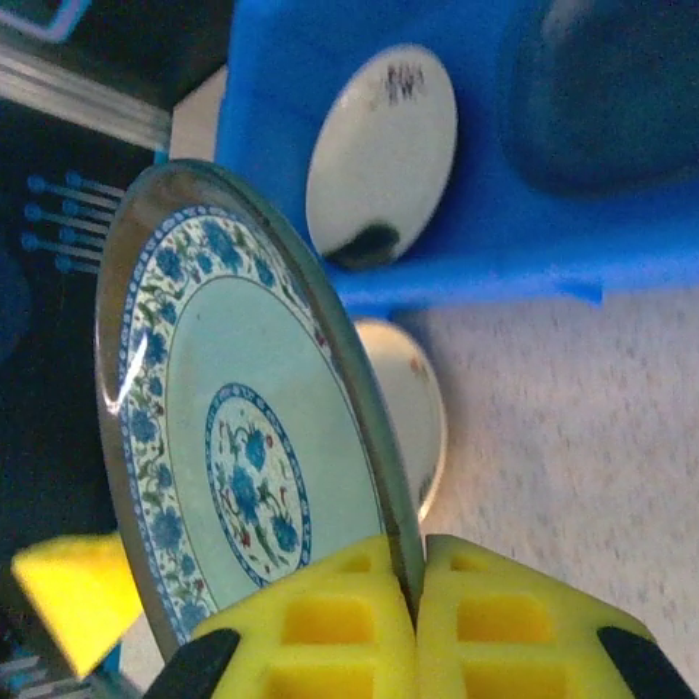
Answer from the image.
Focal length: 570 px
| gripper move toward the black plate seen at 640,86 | Right by 11 cm / up by 7 cm / forward by 24 cm |
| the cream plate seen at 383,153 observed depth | 40 cm |
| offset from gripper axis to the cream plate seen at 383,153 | Left by 2 cm / up by 2 cm |
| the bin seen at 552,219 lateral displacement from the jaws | Right by 8 cm |
